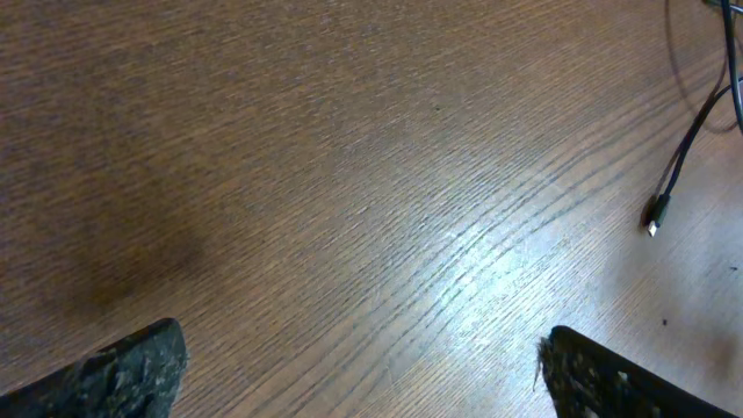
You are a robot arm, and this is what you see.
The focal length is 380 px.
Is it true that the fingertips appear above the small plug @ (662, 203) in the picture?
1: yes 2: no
2
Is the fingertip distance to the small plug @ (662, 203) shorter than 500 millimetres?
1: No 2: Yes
2
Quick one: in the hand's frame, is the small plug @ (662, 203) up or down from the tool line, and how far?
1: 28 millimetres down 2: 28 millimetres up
1
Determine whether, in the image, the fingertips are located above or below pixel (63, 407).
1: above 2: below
1
